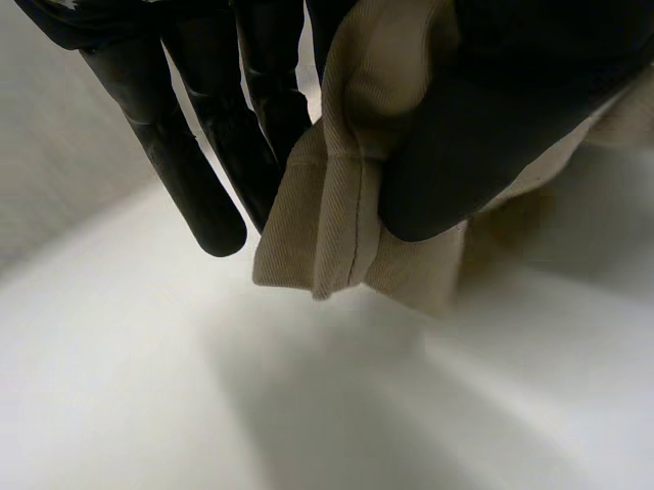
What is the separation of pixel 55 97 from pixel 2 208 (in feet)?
0.528

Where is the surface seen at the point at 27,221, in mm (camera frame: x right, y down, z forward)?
(-408, -37, 539)

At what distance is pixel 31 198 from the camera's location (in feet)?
1.748

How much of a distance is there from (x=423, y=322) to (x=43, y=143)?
55.8 centimetres

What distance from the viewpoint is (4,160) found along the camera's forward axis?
50.2cm

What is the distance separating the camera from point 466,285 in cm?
19.8

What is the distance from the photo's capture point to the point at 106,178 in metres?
0.574

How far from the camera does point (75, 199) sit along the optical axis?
0.563 meters

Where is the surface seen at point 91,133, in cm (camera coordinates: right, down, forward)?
(-32.3, -15.8, 54.4)

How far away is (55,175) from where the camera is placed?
539mm

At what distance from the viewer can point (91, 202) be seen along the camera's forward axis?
0.575 meters

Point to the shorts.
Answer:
(337, 203)

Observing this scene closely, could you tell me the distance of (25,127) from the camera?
503mm

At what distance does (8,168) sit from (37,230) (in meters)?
0.087
